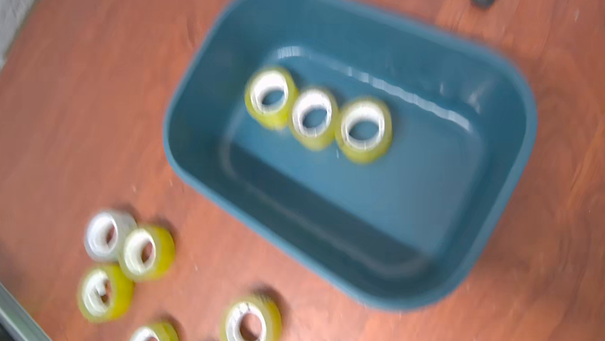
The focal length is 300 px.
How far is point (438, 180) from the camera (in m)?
0.237
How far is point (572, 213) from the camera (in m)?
0.216
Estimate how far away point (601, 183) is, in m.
0.215
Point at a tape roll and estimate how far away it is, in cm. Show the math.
Pixel: (273, 80)
Opposite edges: (246, 87), (293, 104)
Size in pixels = sqrt((293 - 246)**2 + (104 - 87)**2) = 50 px
Actual size ~ 4.7 cm
Distance from the camera = focal length * actual size / size in pixels = 300 * 4.7 / 50 = 28.2 cm
